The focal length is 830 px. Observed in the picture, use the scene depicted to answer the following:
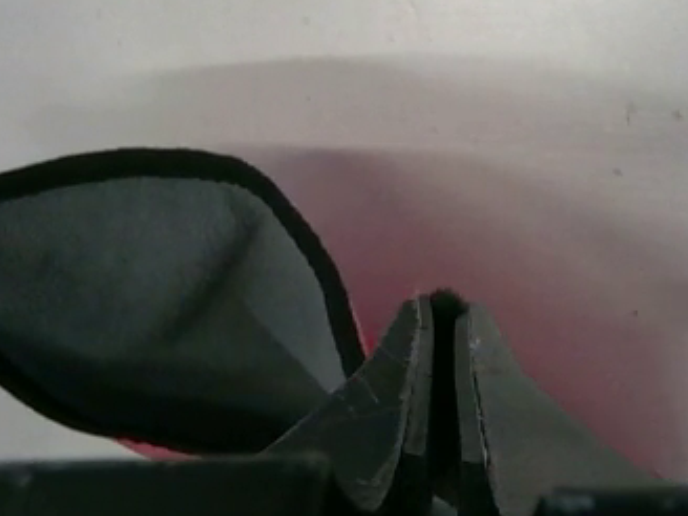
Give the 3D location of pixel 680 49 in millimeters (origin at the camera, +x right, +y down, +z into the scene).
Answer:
(103, -64, 241)

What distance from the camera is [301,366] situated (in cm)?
26.9

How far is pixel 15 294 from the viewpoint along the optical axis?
32.0 centimetres

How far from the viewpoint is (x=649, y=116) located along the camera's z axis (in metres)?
0.252

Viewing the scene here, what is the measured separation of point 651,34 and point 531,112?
0.049 meters

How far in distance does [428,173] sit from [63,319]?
0.468 ft

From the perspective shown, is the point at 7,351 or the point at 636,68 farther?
the point at 7,351

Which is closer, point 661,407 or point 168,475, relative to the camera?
point 168,475

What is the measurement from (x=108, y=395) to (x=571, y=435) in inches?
9.67

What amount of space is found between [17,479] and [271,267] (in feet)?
0.754

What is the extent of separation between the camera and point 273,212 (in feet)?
0.851

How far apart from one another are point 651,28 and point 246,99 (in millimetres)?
181

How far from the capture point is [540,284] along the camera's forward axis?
0.960ft

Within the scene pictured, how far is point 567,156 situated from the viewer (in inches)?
10.77

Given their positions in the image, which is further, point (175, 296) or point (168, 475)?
point (175, 296)

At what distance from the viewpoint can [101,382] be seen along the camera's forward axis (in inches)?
12.12

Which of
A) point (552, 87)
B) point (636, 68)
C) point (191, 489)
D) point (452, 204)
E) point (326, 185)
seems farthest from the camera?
point (326, 185)

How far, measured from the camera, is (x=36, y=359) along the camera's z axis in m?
0.322

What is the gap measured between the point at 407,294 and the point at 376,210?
1.41 inches

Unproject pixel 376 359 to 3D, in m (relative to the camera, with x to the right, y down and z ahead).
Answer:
(0.005, 0.014, 0.115)

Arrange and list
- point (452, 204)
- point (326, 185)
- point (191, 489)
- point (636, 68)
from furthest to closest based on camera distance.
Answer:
point (326, 185), point (452, 204), point (636, 68), point (191, 489)

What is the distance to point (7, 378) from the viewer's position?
1.067ft

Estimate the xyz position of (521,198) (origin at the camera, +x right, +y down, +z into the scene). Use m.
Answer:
(0.063, -0.021, 0.289)
